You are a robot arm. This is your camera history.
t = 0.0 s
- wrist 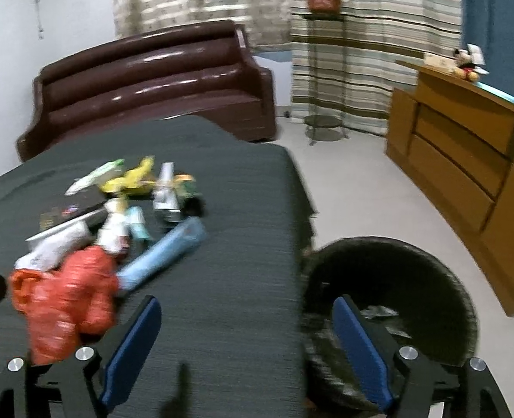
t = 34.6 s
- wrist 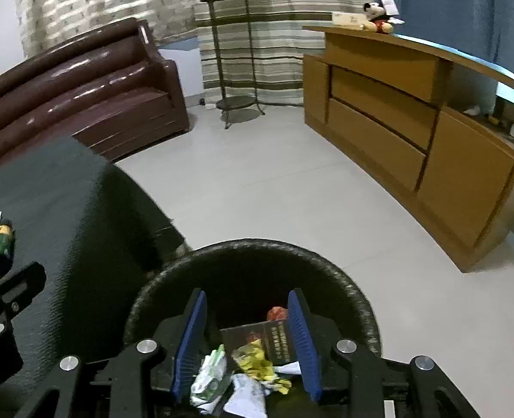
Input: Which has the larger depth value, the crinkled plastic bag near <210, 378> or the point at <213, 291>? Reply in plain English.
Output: Of the crinkled plastic bag near <210, 378> and the point at <213, 291>, the one farther from the camera is the point at <213, 291>.
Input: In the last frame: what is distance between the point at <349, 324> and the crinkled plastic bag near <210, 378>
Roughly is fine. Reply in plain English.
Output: The direct distance between the point at <349, 324> and the crinkled plastic bag near <210, 378> works out to 0.16 m.
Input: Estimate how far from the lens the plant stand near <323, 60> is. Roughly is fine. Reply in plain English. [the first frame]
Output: The estimated depth of the plant stand near <323, 60> from the camera is 1.74 m.
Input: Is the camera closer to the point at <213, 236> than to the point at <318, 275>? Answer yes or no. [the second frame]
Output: No
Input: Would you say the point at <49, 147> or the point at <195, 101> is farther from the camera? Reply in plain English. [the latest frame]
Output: Between the point at <49, 147> and the point at <195, 101>, the one lying at greater depth is the point at <195, 101>.
